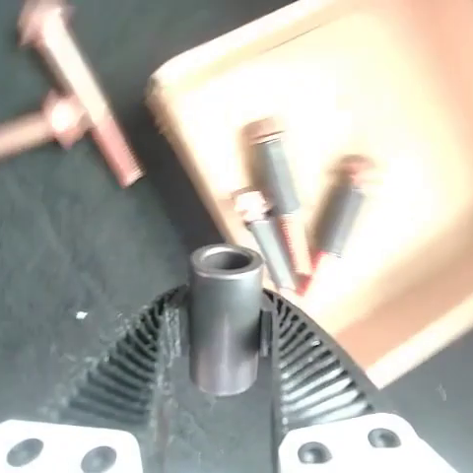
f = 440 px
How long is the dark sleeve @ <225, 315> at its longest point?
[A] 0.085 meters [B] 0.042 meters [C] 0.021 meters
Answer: B
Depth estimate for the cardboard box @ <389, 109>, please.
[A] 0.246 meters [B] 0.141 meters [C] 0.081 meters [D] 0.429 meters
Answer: A
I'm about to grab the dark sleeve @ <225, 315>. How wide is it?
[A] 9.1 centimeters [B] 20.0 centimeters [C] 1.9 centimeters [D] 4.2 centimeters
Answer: C
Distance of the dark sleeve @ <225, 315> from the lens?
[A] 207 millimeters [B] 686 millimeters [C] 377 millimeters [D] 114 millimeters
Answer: D
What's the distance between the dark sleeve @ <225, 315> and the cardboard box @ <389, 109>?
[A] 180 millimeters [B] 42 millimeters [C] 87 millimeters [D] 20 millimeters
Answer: A
